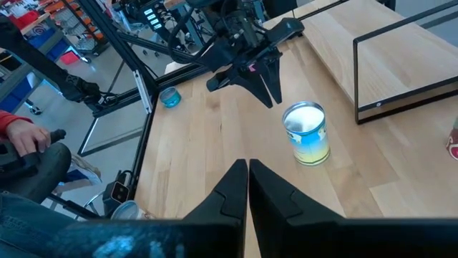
- The red-labelled can at <452, 143> within 0.16 m of the fingers' ends? Yes or no?
- No.
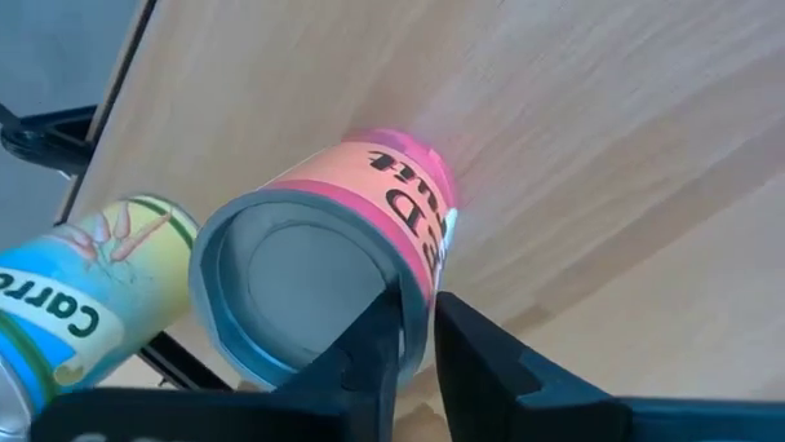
- The carrot-labelled can at <69, 299> within 0.3 m of the fingers' ends? Yes or no?
- Yes.
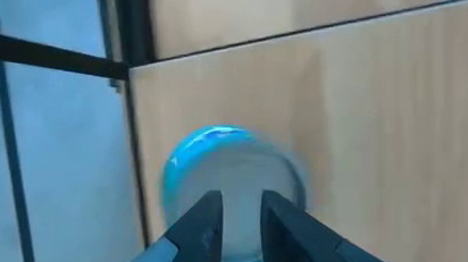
- The teal-labelled can at <220, 171> within 0.041 m of the fingers' ends? Yes or no?
- No.
